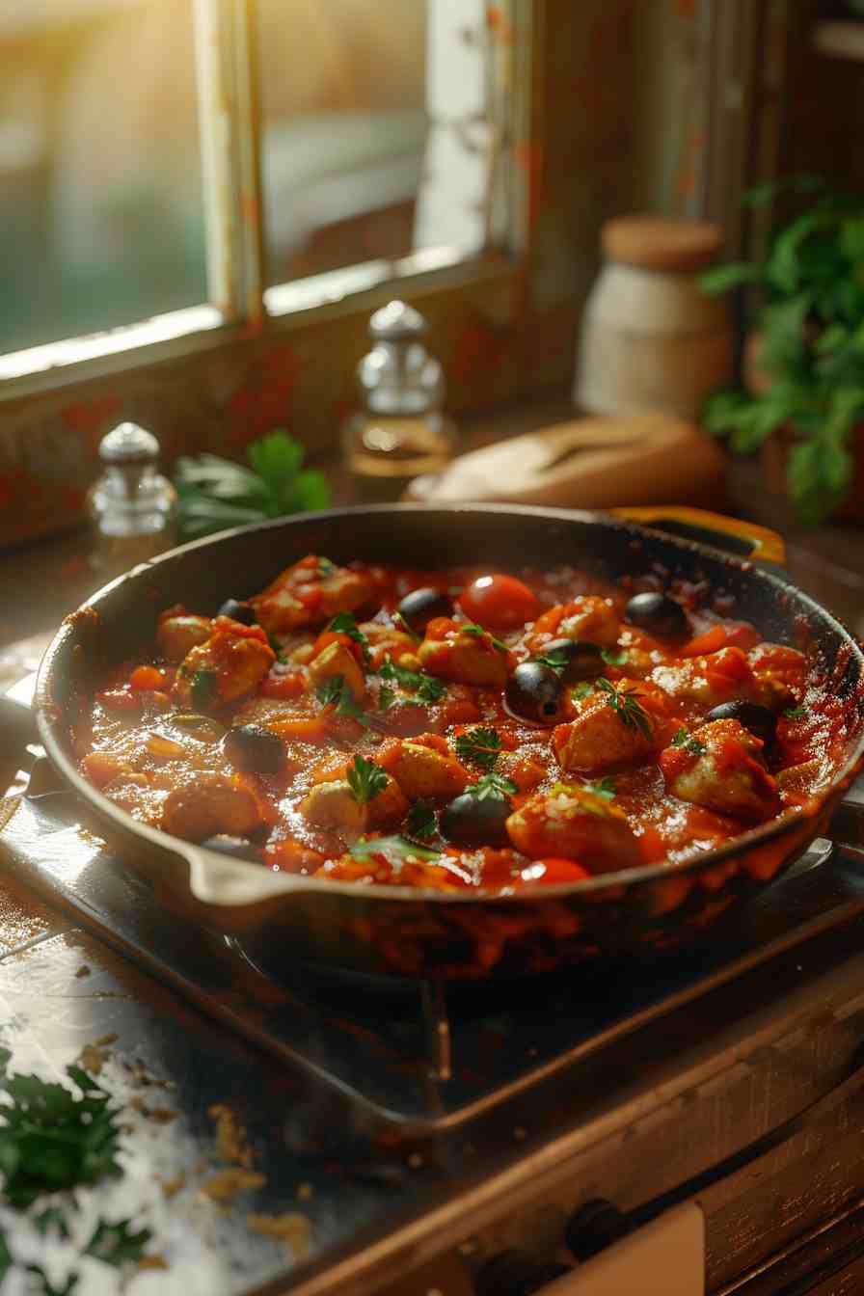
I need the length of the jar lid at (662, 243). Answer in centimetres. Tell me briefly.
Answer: Around 6.8 centimetres, longest side.
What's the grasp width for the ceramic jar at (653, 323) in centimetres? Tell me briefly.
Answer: 8.3 centimetres
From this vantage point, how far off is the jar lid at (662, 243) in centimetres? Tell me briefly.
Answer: 130.0 centimetres.
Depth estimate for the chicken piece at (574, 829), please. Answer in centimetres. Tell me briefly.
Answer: About 80.0 centimetres from the camera.
